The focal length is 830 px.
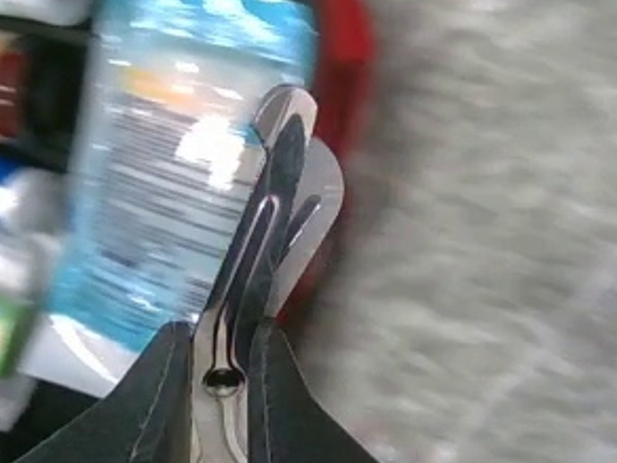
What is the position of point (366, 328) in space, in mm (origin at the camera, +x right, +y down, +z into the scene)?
(23, 40, 344)

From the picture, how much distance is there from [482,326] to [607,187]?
7.1cm

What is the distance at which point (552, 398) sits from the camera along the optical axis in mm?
334

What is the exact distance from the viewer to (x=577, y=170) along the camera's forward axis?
31.2 cm

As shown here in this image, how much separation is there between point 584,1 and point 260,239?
0.207 m

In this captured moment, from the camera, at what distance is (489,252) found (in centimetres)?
32.6

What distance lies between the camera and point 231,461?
165 millimetres

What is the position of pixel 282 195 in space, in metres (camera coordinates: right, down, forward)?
(-0.005, -0.006, 0.139)

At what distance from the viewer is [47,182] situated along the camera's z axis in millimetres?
332

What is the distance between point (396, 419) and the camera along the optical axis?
35.0 cm

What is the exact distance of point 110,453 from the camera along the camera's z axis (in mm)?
85

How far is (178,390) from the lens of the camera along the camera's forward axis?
11.2 centimetres

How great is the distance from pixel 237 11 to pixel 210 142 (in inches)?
1.97

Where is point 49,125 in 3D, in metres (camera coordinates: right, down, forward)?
(-0.103, -0.042, 0.325)

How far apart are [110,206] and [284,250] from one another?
7.92 inches

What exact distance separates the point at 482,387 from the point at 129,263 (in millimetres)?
150

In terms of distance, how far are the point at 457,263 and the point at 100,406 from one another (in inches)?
9.63

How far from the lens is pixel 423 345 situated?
1.117ft
